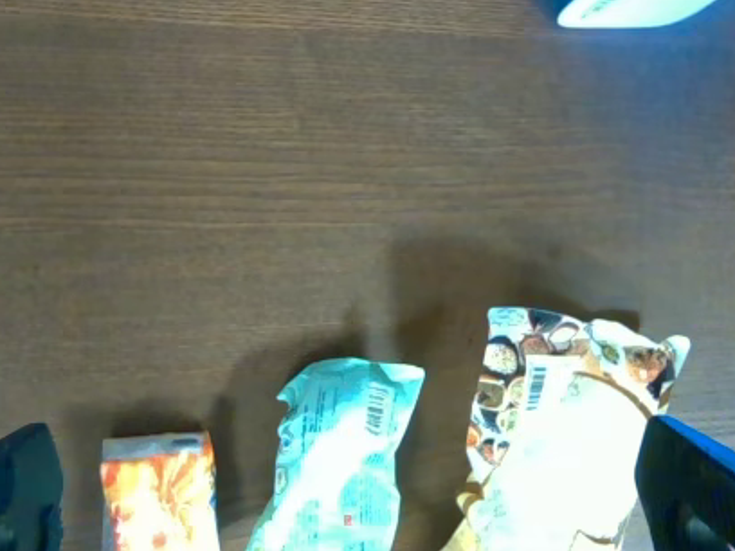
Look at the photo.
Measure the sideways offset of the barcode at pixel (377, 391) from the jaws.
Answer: 1.2 cm right.
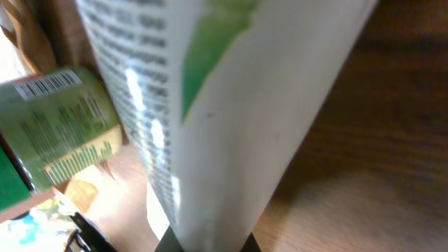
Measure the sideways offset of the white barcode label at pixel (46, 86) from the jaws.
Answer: 9.1 cm left.
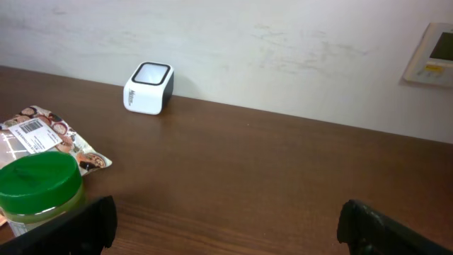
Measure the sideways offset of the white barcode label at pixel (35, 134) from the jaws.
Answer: 28.1 cm left.
